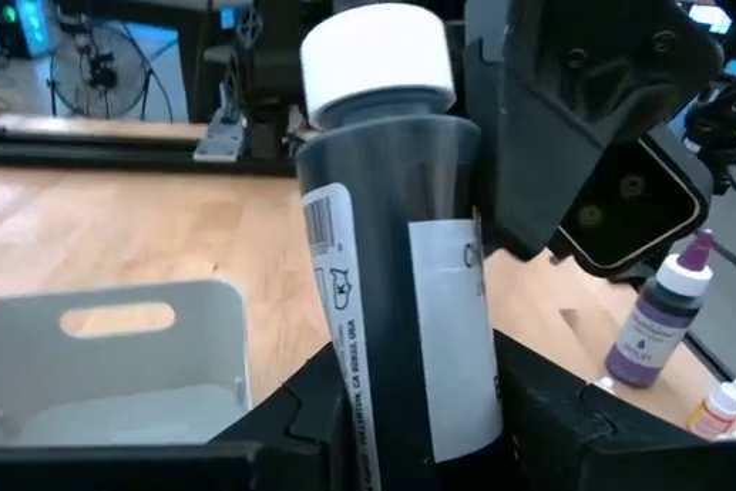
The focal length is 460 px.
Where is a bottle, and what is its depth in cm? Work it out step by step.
Location: (669, 303)
Edge pixels: (622, 380), (710, 232)
Span in pixels = sqrt((710 - 622)**2 + (380 - 232)**2) = 172 px
Physical span ~ 11.7 cm
Distance from the camera = focal length * physical span / span in pixels = 460 * 11.7 / 172 = 31.3 cm
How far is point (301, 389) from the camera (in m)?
0.075
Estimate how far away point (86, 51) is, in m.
2.794
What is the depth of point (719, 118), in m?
0.587
